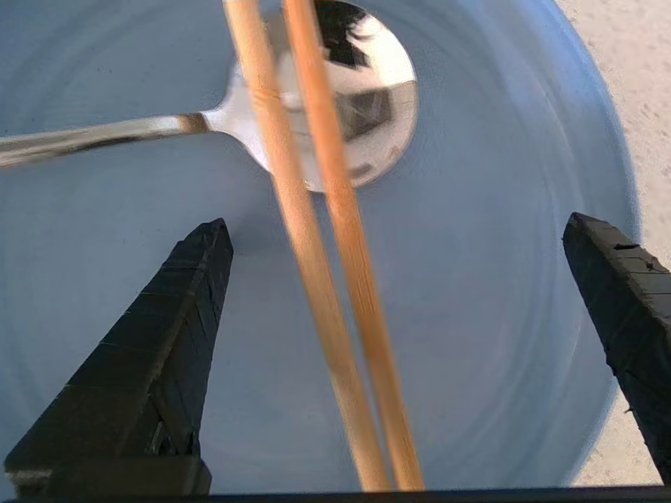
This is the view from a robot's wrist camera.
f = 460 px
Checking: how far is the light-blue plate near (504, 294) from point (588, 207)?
Approx. 1.5 in.
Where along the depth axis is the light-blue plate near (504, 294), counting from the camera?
Approx. 5.7 in.
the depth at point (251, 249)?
Approx. 5.1 in.
